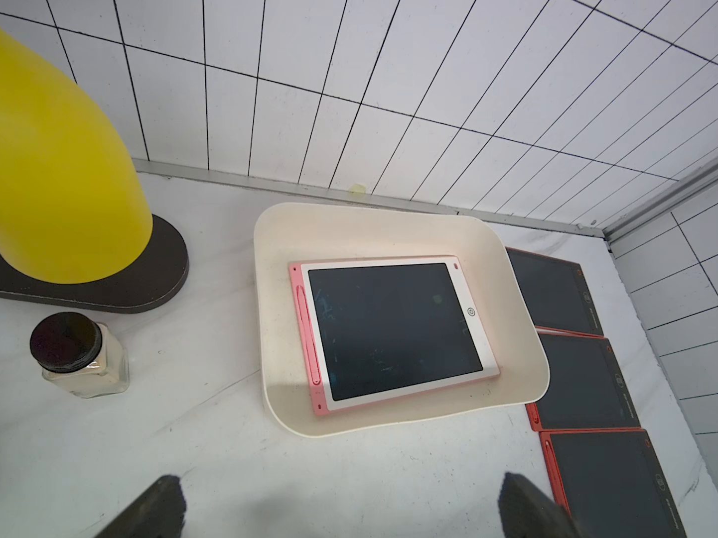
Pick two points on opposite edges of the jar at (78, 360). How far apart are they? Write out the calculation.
Physical size ≈ 6.1 cm
Endpoints: (64, 388), (100, 323)
Size in the image = √((100 − 64)² + (388 − 323)²) = 74 px
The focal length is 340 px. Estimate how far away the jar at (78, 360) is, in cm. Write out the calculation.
Depth = focal length × physical size ÷ size in the image = 340 × 6.1 ÷ 74 = 28.0 cm
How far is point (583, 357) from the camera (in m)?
0.559
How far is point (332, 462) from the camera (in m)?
0.374
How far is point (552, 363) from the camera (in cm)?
53.1
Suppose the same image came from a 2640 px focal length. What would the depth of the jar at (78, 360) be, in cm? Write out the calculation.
Depth = focal length × physical size ÷ size in the image = 2640 × 6.1 ÷ 74 = 217.6 cm
